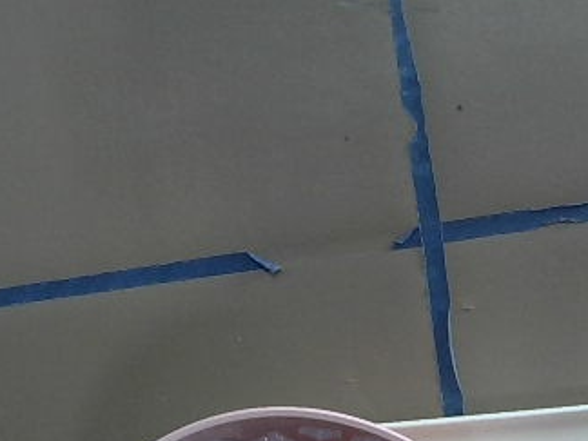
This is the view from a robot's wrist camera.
Measured from the camera, pixel (142,303) is 0.430 m away.
From the look of it, pixel (309,213) is 0.418 m from the camera.
A string stretched from pixel (107,84) to pixel (303,403) would measure 0.195 m.
The camera sees pixel (436,360) at a depth of 0.399 m.
The estimated depth of pixel (303,403) from the camera is 0.408 m.
Pixel (142,303) and pixel (436,360) sit about 0.152 m from each other.
Looking through the camera, pixel (494,347) is about 0.394 m away.
